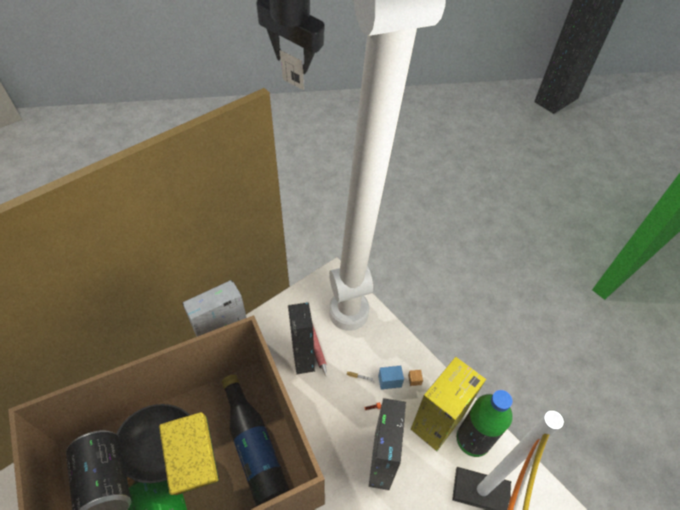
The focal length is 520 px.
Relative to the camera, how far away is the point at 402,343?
107.2cm

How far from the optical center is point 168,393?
38.22 inches

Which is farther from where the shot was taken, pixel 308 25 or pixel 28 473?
pixel 308 25

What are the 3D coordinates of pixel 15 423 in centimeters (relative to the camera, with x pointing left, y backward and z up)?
(49.4, -79.2, -25.7)

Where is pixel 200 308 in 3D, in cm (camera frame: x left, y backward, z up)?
(24.7, -92.0, -9.4)

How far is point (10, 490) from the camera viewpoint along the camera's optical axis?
891mm

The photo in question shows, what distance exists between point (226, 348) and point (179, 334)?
21.52 inches

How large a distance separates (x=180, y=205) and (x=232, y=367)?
36.9 centimetres

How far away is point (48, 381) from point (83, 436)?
0.54m

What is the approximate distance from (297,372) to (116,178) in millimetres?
502

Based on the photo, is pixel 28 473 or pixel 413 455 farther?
pixel 413 455

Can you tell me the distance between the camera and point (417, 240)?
238.9cm

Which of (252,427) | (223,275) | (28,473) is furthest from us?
(223,275)

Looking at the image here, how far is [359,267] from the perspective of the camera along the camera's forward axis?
912 mm

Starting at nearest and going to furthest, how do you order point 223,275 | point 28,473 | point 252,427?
point 28,473 → point 252,427 → point 223,275

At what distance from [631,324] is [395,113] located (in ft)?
6.45

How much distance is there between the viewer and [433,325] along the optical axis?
6.963ft

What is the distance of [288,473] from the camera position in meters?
0.91

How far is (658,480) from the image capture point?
178.0 centimetres

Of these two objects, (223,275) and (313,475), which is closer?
(313,475)

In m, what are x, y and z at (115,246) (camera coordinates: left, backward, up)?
(0.464, -1.073, 0.018)

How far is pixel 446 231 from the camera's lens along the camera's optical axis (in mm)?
2423

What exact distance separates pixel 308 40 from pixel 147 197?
44.1 centimetres
